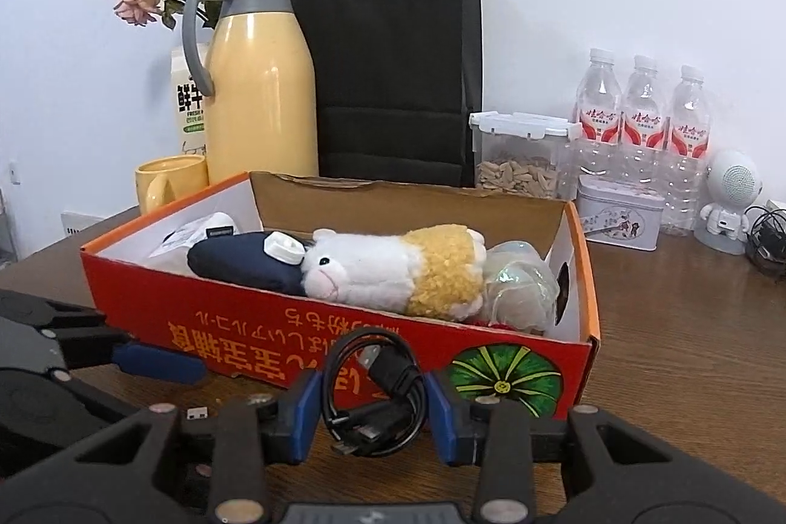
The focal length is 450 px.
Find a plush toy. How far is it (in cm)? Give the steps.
Pixel: (425, 271)
Edges: (303, 261), (481, 274)
Size in the image = sqrt((481 - 303)^2 + (274 - 261)^2) = 178 px
True size: about 11.3 cm
Depth = focal length * true size / size in the image = 450 * 11.3 / 178 = 28.6 cm
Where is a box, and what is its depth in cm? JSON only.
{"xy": [267, 337], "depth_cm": 23.5}
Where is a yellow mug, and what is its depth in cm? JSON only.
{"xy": [169, 179], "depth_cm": 48.7}
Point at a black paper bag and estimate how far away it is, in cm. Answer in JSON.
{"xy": [391, 31], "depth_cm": 50.5}
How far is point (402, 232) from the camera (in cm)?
43.6
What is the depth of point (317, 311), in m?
0.215
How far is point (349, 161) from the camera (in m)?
0.598
